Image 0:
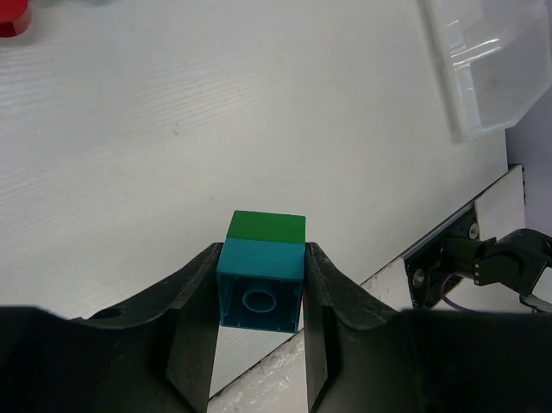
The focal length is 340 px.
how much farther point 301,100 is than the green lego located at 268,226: 223 mm
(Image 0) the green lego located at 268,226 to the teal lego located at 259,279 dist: 24 mm
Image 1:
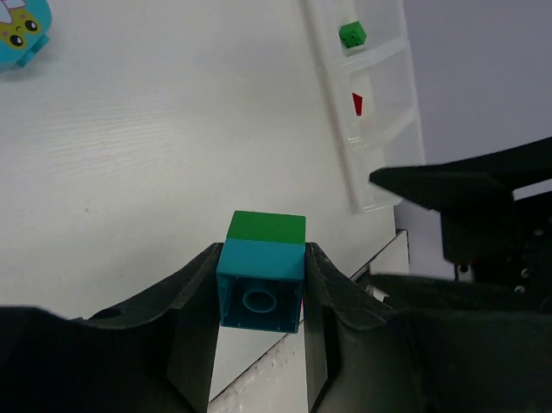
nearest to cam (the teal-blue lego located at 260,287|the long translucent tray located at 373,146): the teal-blue lego
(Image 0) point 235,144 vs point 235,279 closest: point 235,279
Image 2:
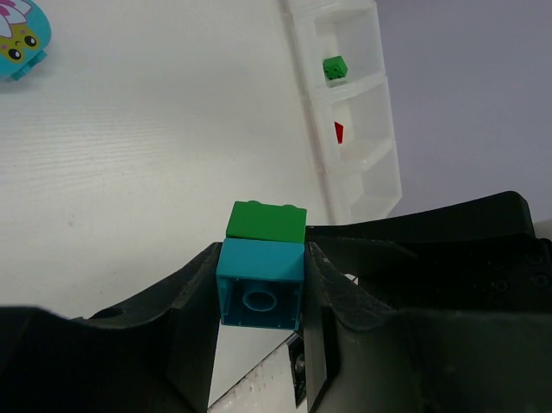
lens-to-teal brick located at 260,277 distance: 121 mm
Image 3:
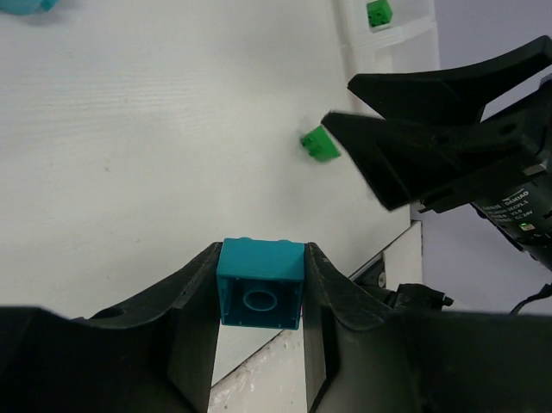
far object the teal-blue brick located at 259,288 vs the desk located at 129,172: the desk
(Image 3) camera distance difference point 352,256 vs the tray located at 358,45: 105 mm
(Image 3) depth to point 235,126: 366 mm
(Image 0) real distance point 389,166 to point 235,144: 232 mm
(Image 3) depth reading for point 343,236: 546 mm
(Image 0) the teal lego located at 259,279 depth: 126 mm
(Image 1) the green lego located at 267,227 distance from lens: 139 mm
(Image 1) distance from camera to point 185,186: 354 mm
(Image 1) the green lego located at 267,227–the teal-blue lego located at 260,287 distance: 25 mm
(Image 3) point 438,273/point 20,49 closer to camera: point 20,49
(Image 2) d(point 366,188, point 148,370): 686 mm
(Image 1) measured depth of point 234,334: 417 mm
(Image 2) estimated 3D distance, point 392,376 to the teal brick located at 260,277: 81 mm
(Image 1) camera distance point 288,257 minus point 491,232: -91 mm
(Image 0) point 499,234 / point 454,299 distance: 179 mm
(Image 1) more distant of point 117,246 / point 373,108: point 373,108
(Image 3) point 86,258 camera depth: 270 mm
